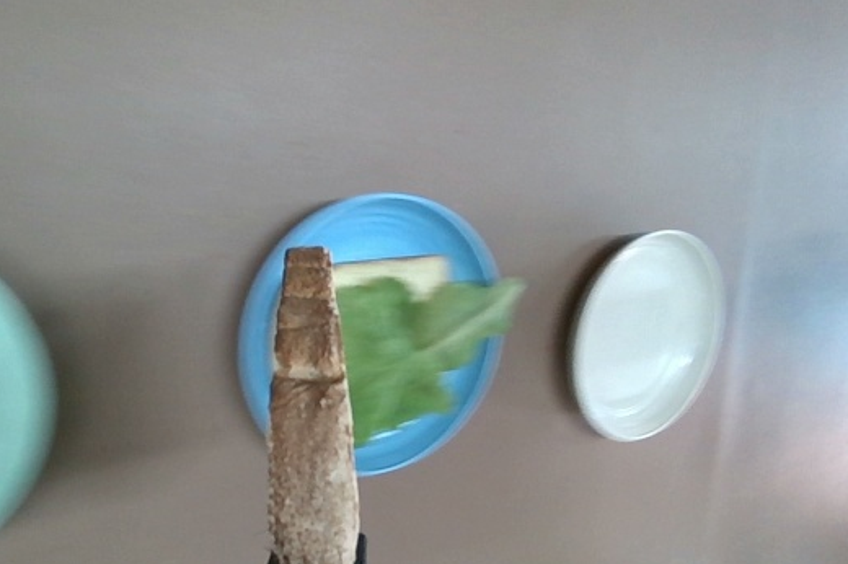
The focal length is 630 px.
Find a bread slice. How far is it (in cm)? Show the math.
Pixel: (313, 489)
Edge pixels: (269, 418), (351, 416)
Apparent span = √((351 − 269)² + (418 − 416)²) = 82 px
Physical span ≈ 1.7 cm
Depth = focal length × physical span ÷ apparent span = 630 × 1.7 ÷ 82 = 13.1 cm
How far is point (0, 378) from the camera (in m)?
0.342
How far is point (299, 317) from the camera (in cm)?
15.6
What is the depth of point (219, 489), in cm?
43.2
